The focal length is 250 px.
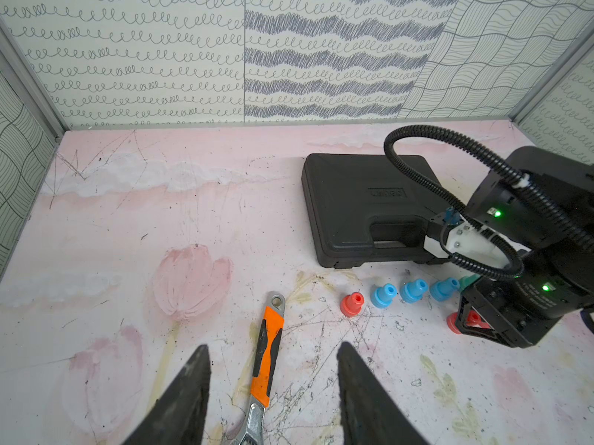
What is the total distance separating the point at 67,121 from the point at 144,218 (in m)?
0.319

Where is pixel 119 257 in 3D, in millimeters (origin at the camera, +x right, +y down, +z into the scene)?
(-260, 49, 344)

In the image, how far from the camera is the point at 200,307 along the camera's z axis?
0.331 m

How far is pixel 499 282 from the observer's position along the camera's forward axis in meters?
0.297

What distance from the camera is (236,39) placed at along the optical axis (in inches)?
17.74

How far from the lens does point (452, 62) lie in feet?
2.016

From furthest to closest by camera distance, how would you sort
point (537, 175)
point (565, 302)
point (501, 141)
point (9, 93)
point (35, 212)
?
point (501, 141) → point (9, 93) → point (35, 212) → point (565, 302) → point (537, 175)

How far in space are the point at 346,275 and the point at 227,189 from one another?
24.9 cm

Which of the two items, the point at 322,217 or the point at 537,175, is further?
the point at 322,217

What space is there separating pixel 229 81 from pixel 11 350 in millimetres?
517

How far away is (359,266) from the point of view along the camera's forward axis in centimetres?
39.7

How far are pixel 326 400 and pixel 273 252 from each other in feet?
0.629

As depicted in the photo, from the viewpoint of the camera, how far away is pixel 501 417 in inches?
13.15

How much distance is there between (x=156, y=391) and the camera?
0.274 m

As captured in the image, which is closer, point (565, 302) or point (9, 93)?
point (565, 302)

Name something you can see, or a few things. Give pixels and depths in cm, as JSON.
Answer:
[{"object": "orange-handled wrench", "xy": [267, 358], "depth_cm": 30.2}]

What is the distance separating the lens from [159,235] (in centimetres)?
37.5

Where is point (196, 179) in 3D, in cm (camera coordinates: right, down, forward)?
(-18.8, -7.6, 44.7)
